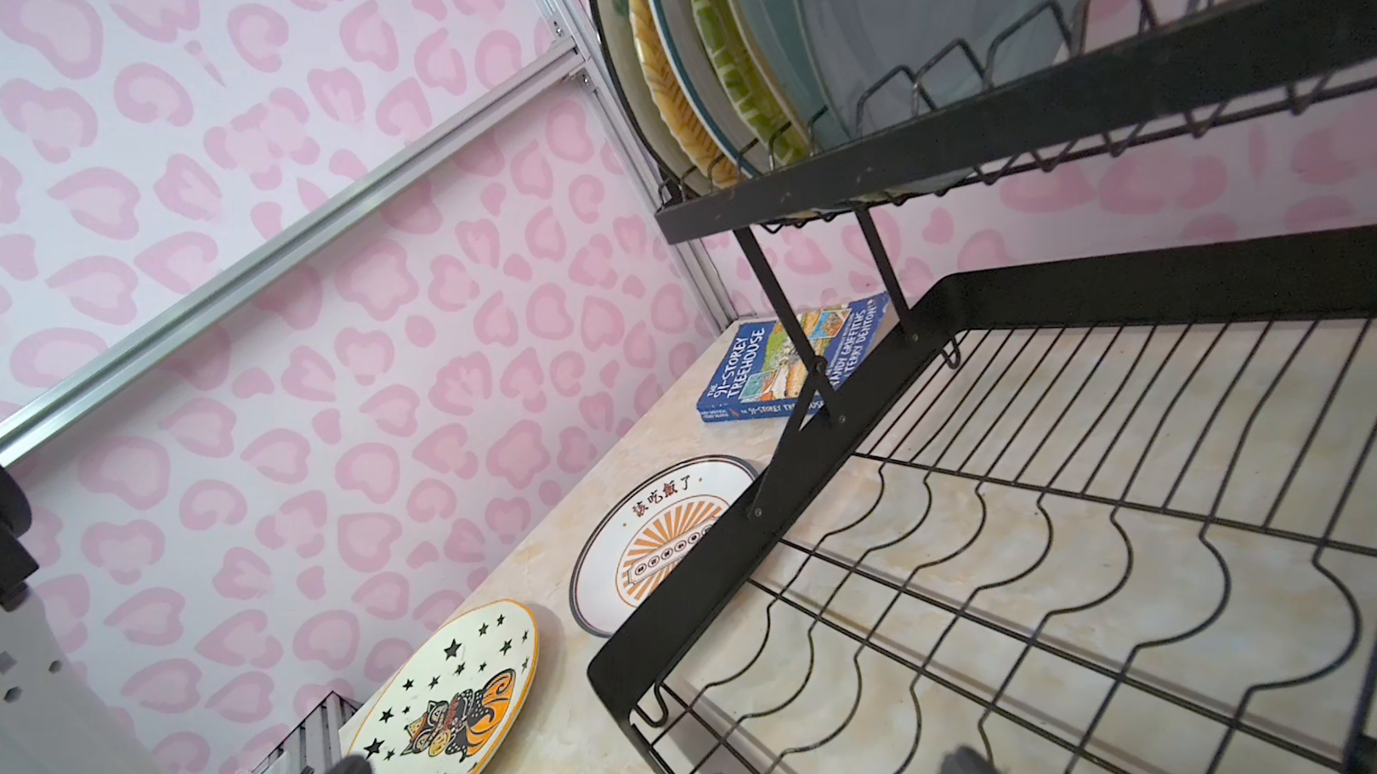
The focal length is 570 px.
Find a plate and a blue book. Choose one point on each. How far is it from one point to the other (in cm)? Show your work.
Plate: pixel (664, 515), depth ≈ 56.3 cm
Blue book: pixel (754, 387), depth ≈ 61.5 cm
Difference in the image plane ≈ 15.8 cm
Depth difference = 61.5 - 56.3 = 5.2 cm
Straight-line distance = sqrt(difference in the image plane^2 + depth difference^2) = sqrt(15.8^2 + 5.2^2) = 16.6 cm
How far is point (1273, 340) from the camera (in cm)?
32.9
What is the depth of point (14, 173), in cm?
51.6
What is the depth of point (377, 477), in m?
0.70
